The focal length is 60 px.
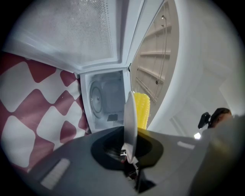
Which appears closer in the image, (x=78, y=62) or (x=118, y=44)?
(x=118, y=44)

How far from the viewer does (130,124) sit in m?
0.087

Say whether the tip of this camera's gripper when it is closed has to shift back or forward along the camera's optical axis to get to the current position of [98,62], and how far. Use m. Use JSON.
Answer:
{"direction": "forward", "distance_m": 0.072}

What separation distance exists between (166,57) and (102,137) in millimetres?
3616

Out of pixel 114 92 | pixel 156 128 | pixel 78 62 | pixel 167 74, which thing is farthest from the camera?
pixel 156 128

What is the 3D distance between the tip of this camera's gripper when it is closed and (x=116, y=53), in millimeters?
189

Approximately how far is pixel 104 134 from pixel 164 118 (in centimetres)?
311.7

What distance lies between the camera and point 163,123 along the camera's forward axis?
2662mm

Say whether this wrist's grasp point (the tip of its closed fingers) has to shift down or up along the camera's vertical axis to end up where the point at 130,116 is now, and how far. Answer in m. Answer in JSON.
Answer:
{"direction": "up", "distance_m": 0.023}

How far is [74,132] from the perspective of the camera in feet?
0.539

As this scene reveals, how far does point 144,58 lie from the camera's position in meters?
4.182

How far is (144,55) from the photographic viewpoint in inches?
158.99

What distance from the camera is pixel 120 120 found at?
35.9 cm

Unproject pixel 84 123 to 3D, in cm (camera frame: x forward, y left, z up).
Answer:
(24.7, 19.7, -12.9)

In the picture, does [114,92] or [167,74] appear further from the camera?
[167,74]

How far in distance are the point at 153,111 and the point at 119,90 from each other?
1979 millimetres

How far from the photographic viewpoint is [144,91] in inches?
198.59

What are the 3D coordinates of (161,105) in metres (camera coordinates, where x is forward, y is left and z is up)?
(1.602, -1.181, -0.233)

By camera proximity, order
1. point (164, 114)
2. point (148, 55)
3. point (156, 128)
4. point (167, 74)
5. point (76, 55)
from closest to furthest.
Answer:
point (76, 55)
point (167, 74)
point (164, 114)
point (156, 128)
point (148, 55)

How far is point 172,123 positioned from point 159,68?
3.264 meters

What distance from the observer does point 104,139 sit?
0.062 metres

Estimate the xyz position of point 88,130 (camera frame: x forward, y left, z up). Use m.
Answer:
(0.259, 0.192, -0.180)

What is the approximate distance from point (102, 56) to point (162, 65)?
12.148ft

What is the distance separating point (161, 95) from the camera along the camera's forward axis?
5.075ft

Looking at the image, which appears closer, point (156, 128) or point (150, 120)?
point (150, 120)

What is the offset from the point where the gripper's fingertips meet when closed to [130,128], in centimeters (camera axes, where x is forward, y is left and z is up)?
(-2.4, -0.3, 0.4)

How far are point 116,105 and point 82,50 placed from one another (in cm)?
47.7
